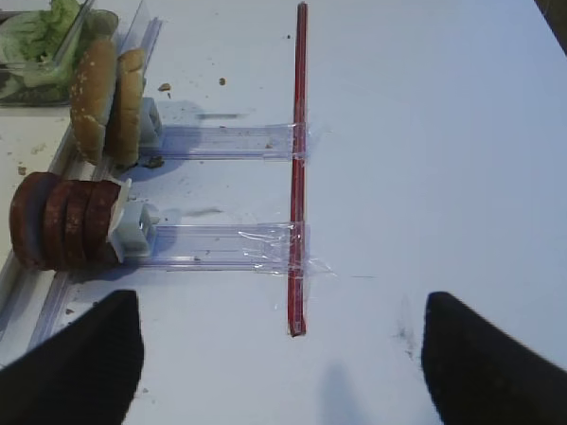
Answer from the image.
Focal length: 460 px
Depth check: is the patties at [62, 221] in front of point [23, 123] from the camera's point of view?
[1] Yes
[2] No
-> [1]
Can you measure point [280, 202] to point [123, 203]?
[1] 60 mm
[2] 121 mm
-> [2]
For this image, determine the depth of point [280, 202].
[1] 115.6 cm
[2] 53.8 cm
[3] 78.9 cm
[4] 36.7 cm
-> [4]
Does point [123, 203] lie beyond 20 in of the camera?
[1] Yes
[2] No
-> [2]
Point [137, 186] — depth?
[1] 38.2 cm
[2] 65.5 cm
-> [1]
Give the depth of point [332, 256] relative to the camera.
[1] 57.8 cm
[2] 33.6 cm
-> [2]
